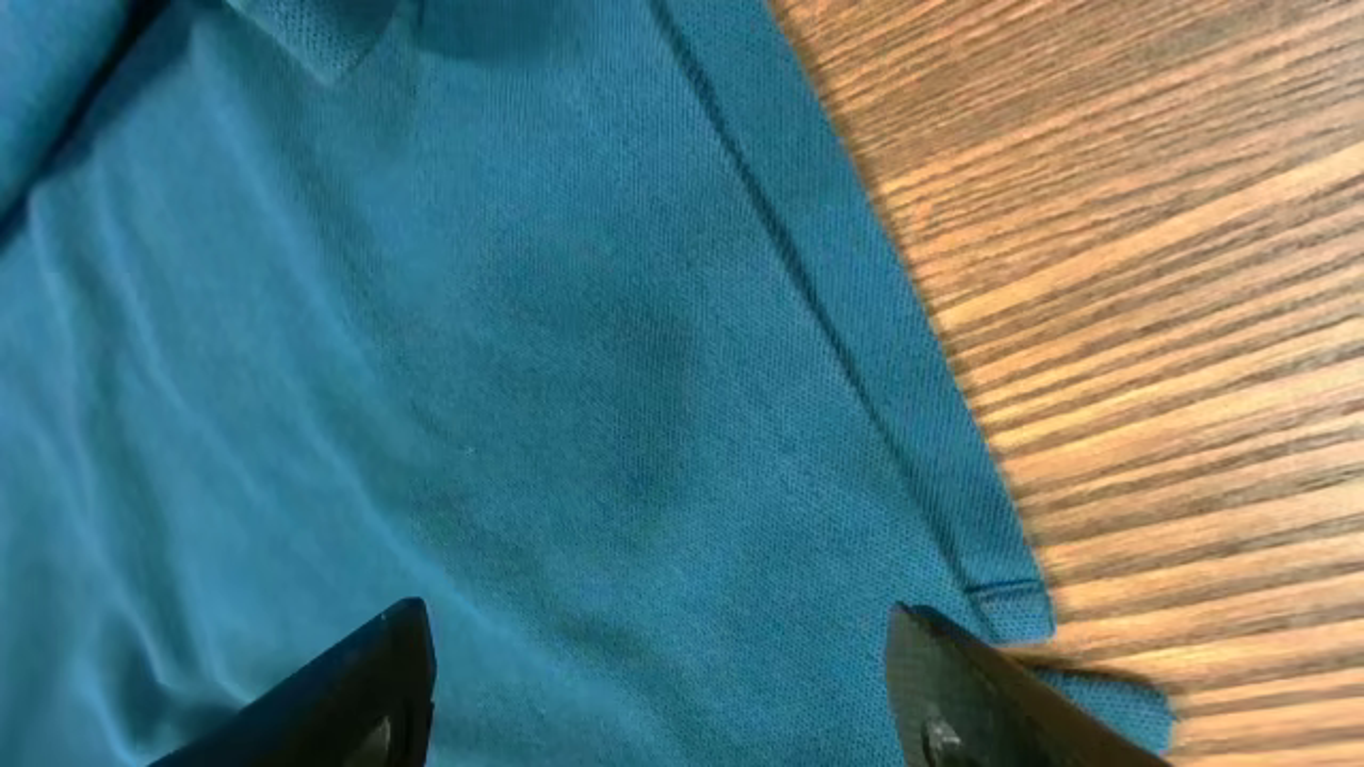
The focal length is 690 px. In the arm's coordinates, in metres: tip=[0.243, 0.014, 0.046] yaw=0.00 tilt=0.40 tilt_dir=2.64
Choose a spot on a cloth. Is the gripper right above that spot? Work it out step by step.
Cloth: at (533, 363)
Spot straight below the gripper: (769, 486)
Offset right in the image ≈ -0.058 m
Offset up in the image ≈ 0.021 m
Image right, in the arm's axes = (cos(yaw), sin(yaw)) = (cos(0.00), sin(0.00)) = (1.000, 0.000)
Image up, in the arm's axes = (-sin(yaw), cos(yaw)) = (0.000, 1.000)
Move = offset right × image right + offset up × image up = -0.058 × (1.000, 0.000) + 0.021 × (0.000, 1.000) = (-0.058, 0.021) m
Goal = tip + move = (0.243, 0.014) + (-0.058, 0.021) = (0.185, 0.035) m
Distance to move = √((-0.058)² + 0.021²) = 0.062 m
Lined up (within 0.02 m)? 0.062 ≥ 0.02, so no
